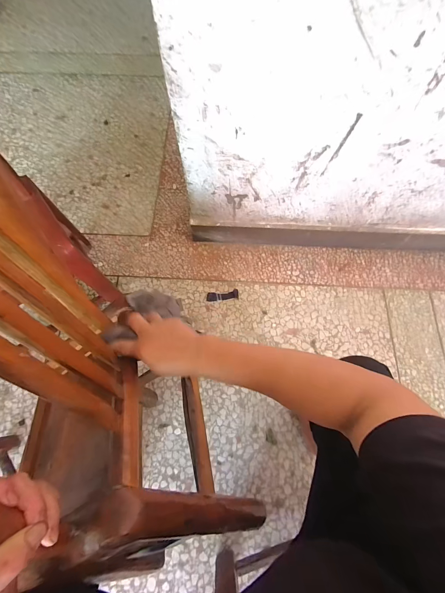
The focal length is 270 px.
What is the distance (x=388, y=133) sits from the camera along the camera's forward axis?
0.55 metres

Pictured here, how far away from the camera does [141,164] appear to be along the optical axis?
1.07 meters

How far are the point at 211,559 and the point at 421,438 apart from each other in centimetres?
70.0

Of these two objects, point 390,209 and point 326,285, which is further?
point 326,285

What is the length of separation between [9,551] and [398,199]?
0.94 meters

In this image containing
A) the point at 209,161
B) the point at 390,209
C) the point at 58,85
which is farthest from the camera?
the point at 58,85

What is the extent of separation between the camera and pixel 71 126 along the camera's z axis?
1142mm

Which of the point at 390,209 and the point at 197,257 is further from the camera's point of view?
the point at 197,257

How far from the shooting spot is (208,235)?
2.976 ft

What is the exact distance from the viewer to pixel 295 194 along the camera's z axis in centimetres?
72.8

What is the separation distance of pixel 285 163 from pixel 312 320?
1.554ft

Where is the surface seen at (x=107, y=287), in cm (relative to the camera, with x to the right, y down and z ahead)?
(-30.4, -2.4, 70.3)

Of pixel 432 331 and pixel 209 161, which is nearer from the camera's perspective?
pixel 209 161

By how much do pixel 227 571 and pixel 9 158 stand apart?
5.080 ft

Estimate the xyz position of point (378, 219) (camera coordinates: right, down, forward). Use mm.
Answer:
(470, -232, 802)

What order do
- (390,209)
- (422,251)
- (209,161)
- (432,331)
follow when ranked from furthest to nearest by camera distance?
(422,251)
(432,331)
(390,209)
(209,161)

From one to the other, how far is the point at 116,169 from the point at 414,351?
49.16 inches

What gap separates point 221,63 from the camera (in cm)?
44.7

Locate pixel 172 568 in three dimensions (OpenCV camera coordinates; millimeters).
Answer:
(-121, 655, 642)

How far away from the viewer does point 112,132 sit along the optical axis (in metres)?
1.14

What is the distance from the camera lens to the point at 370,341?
0.83 meters

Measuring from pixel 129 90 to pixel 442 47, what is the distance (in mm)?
1231

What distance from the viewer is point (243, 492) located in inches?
27.27
